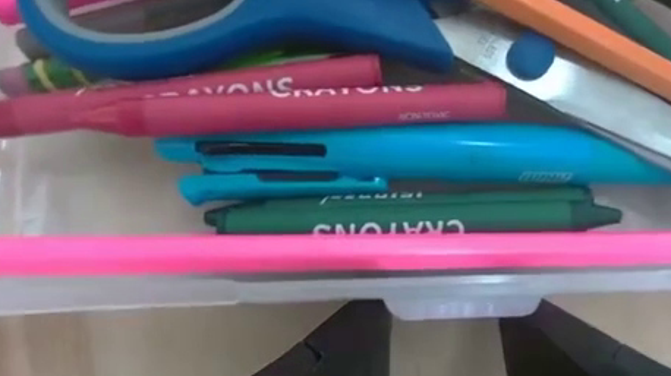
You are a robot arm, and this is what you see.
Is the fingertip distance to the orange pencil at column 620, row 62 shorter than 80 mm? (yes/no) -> Yes
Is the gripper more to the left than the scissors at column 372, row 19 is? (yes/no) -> No
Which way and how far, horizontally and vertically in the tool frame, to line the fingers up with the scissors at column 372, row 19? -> 16 mm left / 60 mm up
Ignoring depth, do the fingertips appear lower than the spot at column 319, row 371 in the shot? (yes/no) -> No
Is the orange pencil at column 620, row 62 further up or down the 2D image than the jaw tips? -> Up
